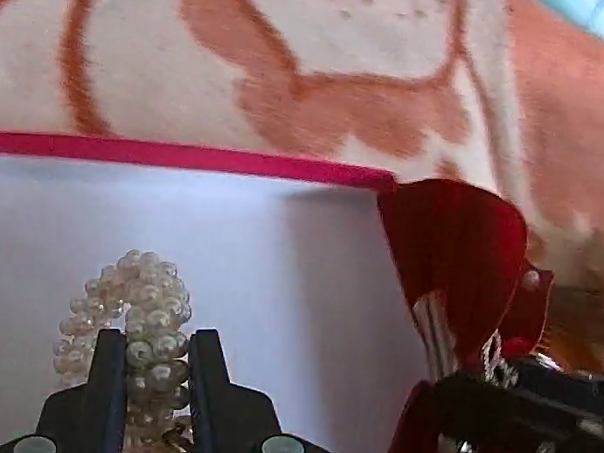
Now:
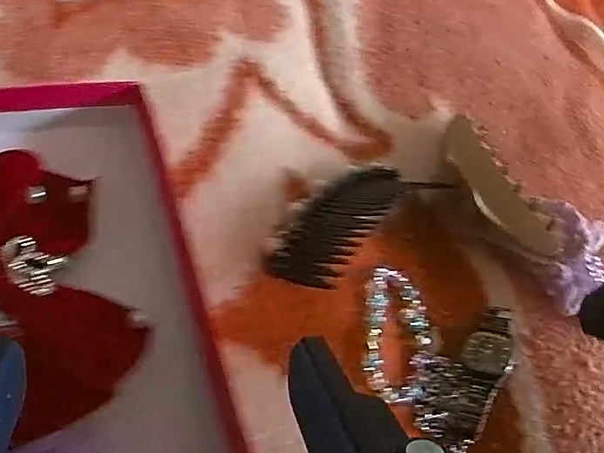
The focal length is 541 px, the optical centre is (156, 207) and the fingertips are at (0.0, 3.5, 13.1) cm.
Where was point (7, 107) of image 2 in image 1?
[276, 173]
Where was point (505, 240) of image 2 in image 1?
out of view
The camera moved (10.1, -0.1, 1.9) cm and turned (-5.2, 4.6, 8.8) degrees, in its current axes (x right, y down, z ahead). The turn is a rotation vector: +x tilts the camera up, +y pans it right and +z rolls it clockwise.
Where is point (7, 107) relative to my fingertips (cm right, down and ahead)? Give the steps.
Same point in image 1: (276, 173)
Lens distortion: small
Corrected for the turn = (276, 173) rotated by (5.2, -4.6, -8.8) degrees = (222, 110)
Disparity in x = 222 - 7 = 215 px
Pixels from centre = 222 - 156 = 66 px
Depth = (focal length × move right - pixels from centre × move ahead) / disparity = (541 × 10.1 - 66 × 1.9) / 215 = (5464.1 - 125.4) / 215 = 5338.7 / 215 = 24.8 cm
Right of the camera ≈ -7.1 cm
Down from the camera ≈ -4.8 cm
From the fingertips = (right, down, depth) - fingertips = (-7.1, -4.8, 24.8) - (0.0, 3.5, 13.1) = (-7.1, -8.3, 11.7) cm
Is that point where the fingertips would close? no
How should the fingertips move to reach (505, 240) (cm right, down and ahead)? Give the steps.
Same point in image 1: out of view, so can't triangulate
Depth by eye ≈ 24.7 cm
Right of the camera ≈ 18.8 cm
Down from the camera ≈ 1.8 cm
From the fingertips = (right, down, depth) - fingertips = (18.8, 1.8, 24.7) - (0.0, 3.5, 13.1) = (18.8, -1.7, 11.6) cm
Is that point where the fingertips would close? no
